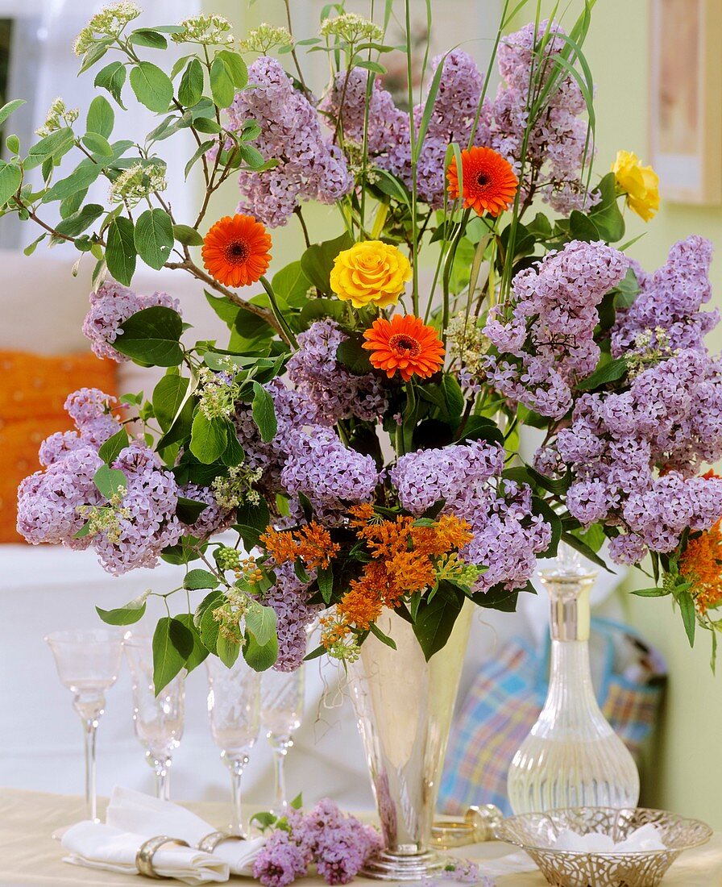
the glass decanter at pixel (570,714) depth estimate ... 1.9 metres
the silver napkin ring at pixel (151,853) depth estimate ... 1.8 metres
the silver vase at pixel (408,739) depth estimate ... 1.8 metres
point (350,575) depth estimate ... 1.6 metres
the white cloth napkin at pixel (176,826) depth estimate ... 1.9 metres
